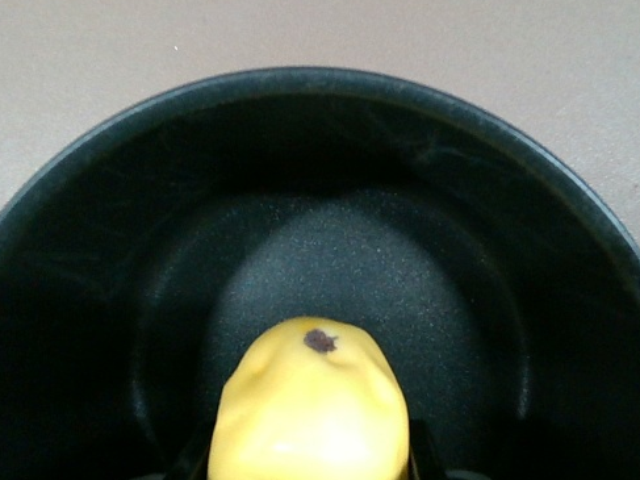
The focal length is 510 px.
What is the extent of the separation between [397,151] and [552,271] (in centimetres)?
5.7

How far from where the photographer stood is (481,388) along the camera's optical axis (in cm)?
18.7

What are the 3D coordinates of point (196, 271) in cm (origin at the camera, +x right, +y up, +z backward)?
(-4.7, -1.2, -19.9)

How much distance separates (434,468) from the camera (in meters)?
0.122

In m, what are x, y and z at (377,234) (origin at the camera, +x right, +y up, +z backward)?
(0.022, 0.002, -0.193)

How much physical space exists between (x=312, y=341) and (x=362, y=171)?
0.070 m

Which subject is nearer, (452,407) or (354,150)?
(354,150)

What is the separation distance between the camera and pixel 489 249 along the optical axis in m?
0.184

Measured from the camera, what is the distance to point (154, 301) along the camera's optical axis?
19.8 cm

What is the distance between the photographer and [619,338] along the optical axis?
0.389ft

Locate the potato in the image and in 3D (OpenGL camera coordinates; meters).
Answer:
(308,454), at (-0.003, -0.051, -0.120)

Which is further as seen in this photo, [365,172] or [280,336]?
[365,172]

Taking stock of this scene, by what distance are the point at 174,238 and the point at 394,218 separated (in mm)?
83

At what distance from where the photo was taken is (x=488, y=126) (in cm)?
10.4

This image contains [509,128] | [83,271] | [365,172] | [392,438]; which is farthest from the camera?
[365,172]

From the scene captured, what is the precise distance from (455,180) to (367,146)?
2.9 centimetres

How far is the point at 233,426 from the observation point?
5.00 inches

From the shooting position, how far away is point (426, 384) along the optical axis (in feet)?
0.621
